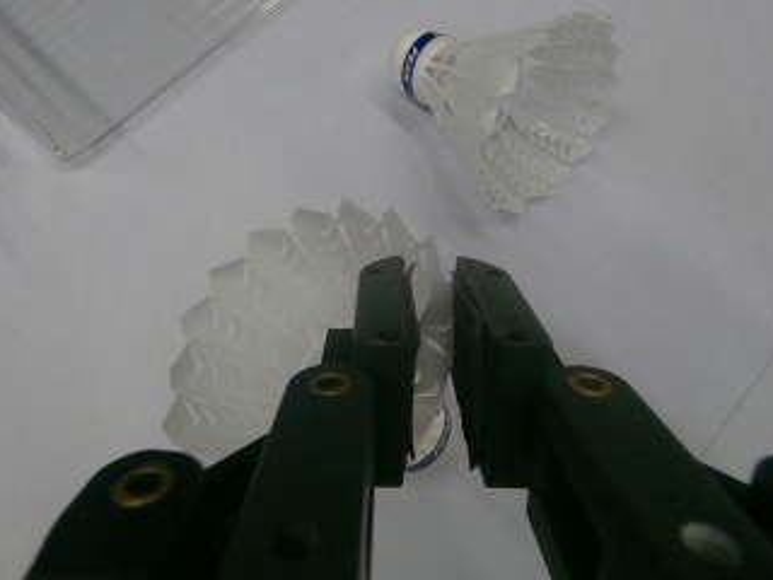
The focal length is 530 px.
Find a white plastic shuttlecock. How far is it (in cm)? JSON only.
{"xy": [547, 78], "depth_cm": 18.8}
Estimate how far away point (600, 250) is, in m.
0.180
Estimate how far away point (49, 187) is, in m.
0.220
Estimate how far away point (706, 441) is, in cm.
15.3
